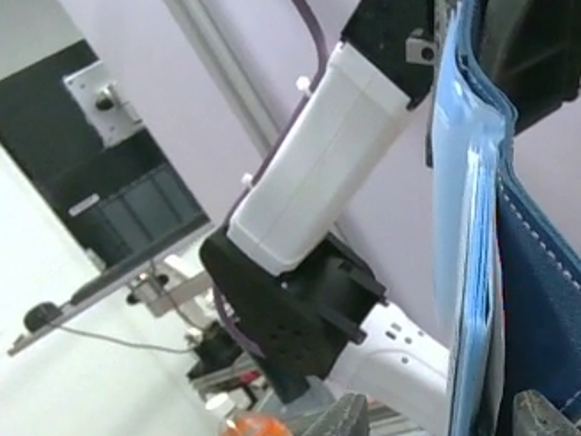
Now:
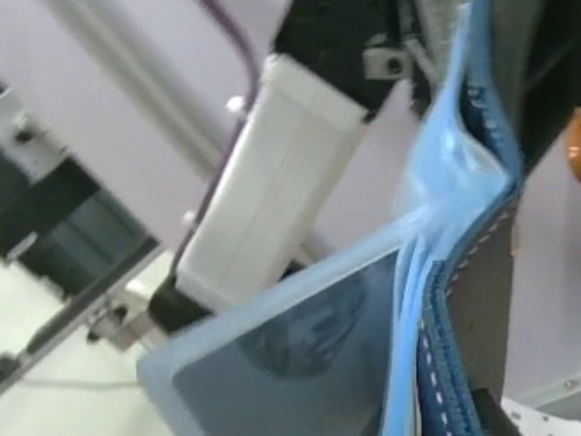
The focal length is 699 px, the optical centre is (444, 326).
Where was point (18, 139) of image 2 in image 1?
[99, 106]
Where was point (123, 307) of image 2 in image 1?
[164, 275]
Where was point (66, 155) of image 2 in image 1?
[140, 126]
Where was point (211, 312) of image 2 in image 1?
[254, 262]
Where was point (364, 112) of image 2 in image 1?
[407, 100]
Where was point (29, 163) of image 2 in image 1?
[105, 129]
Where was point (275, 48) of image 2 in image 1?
[342, 37]
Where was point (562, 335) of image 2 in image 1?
hidden
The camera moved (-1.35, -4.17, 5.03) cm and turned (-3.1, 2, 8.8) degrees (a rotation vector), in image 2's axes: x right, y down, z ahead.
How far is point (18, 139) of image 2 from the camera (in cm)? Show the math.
Same point in image 1: (99, 106)
Lens distortion: too large to triangulate
Estimated depth ≈ 102.3 cm
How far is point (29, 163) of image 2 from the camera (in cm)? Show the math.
Same point in image 1: (105, 129)
Lens distortion: too large to triangulate
Estimated depth ≈ 103.8 cm
